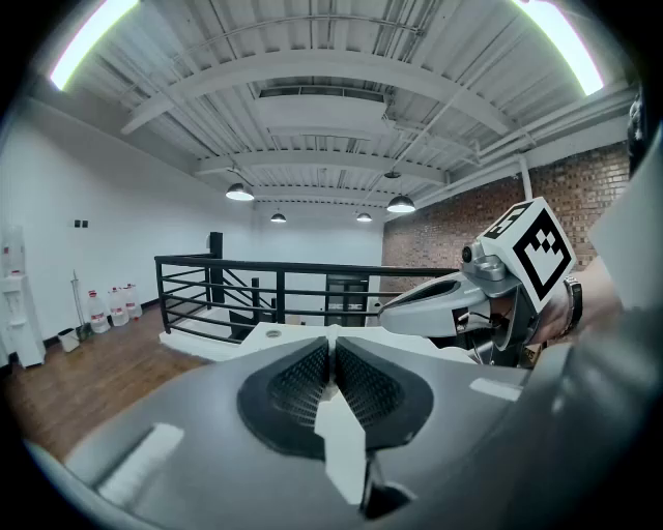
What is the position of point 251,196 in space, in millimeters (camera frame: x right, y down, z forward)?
(-1477, -1208, 2552)

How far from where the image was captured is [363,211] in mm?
6277

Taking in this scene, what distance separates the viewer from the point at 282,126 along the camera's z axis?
5.473ft

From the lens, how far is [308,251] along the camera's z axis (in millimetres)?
6079

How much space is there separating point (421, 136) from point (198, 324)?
3694 mm

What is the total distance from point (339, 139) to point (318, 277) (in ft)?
15.289

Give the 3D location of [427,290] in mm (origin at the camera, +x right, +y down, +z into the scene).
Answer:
(111, 33, 166)

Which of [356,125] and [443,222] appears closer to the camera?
[356,125]

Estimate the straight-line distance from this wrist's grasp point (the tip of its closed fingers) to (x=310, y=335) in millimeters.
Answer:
532

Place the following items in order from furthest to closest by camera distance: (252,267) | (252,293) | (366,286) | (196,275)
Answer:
(366,286)
(252,293)
(196,275)
(252,267)

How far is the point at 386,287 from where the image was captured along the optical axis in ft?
20.169

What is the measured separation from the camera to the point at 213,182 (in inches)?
127.70

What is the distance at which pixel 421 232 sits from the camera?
4.143 m

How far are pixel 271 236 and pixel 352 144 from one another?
177.02 inches

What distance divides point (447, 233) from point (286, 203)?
548.6 centimetres

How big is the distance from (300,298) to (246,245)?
2798 millimetres

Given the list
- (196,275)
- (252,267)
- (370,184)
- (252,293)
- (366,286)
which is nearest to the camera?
(252,267)

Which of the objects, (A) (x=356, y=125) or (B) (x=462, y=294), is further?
(A) (x=356, y=125)

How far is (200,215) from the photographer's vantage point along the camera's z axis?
298.7 centimetres

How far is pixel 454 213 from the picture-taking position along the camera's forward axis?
9.423 feet

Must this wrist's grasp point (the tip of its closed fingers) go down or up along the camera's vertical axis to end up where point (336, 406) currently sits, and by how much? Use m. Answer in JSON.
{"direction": "down", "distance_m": 0.269}

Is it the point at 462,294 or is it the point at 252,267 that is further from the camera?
the point at 252,267

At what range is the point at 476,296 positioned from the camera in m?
0.102

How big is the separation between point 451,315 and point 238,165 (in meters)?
3.733

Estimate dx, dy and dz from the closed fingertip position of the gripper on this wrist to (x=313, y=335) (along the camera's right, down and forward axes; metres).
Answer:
(-0.082, 0.239, 0.472)

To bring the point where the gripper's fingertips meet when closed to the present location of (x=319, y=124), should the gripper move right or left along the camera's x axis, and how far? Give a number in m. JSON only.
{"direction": "left", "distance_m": 0.169}

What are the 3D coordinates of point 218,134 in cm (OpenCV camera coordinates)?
(-198.3, -223.5, 189.4)
